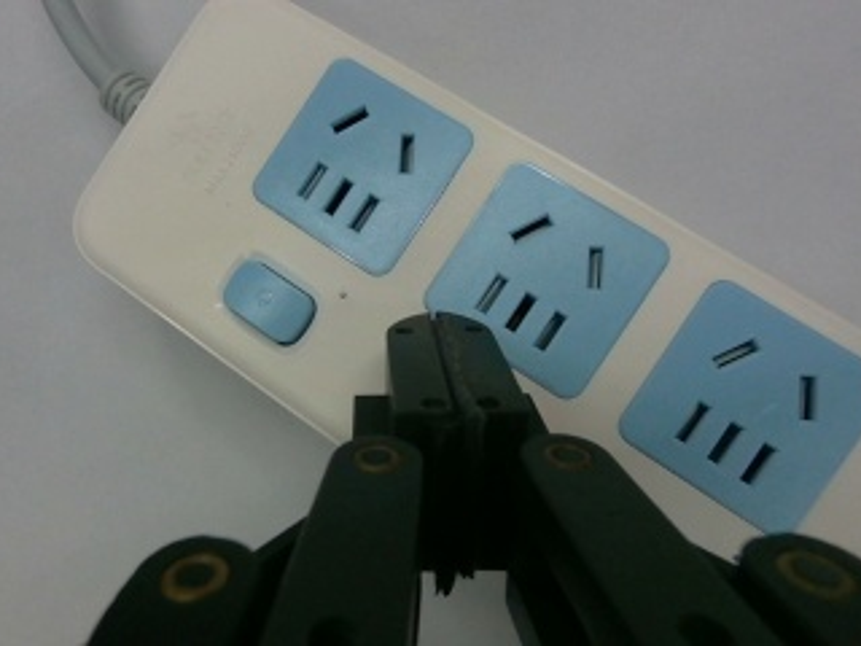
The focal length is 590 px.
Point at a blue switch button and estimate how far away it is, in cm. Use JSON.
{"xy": [275, 305], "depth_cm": 11.5}
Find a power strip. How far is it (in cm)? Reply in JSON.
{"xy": [313, 203], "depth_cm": 11.7}
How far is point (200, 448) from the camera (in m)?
0.146
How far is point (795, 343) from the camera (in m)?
0.101
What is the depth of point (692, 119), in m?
0.135
